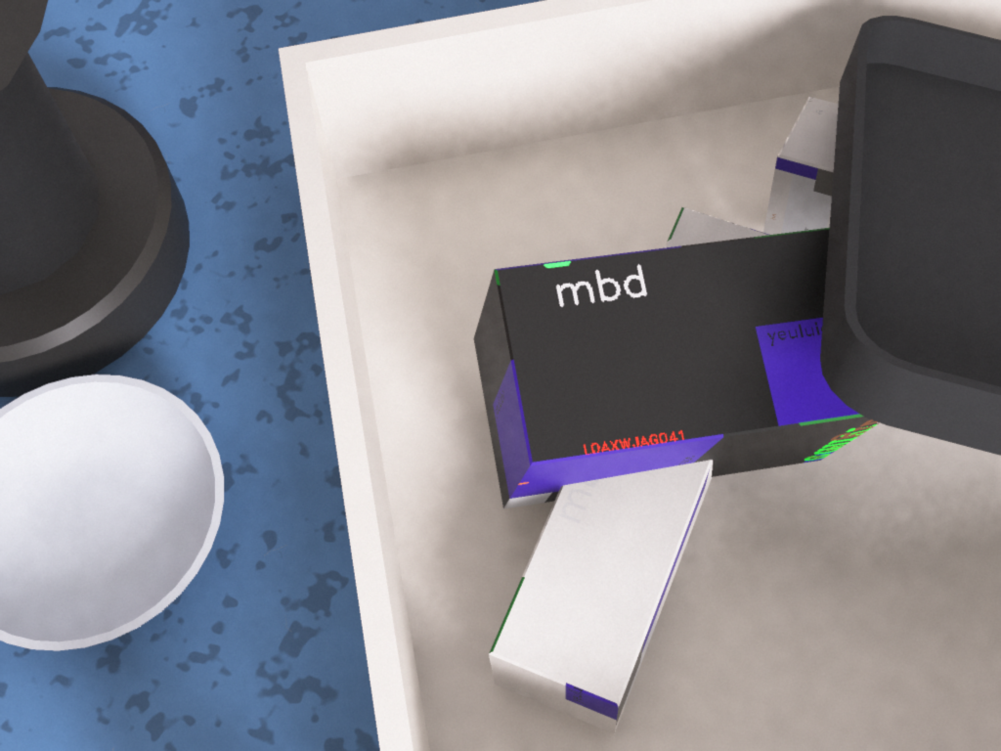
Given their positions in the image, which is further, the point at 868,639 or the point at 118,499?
the point at 118,499

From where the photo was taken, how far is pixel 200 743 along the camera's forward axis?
0.436m

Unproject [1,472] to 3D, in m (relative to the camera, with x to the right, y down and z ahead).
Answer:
(-0.181, 0.035, 0.470)

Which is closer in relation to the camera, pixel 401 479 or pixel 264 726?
pixel 264 726

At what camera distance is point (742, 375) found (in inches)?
15.70

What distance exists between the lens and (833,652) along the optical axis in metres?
0.437

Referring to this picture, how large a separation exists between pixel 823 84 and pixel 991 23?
70 millimetres

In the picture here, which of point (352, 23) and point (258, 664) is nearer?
point (258, 664)

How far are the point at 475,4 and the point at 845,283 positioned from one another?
279mm

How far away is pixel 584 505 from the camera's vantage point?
42.3 centimetres

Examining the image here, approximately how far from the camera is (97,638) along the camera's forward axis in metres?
0.426

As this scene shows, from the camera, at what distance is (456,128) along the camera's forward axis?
522 millimetres

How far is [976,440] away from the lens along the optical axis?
353mm

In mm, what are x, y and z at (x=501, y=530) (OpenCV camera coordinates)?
(1, 55, 463)

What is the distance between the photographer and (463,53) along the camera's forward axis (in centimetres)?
48.4

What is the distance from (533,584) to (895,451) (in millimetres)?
150

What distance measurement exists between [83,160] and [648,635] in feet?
0.888
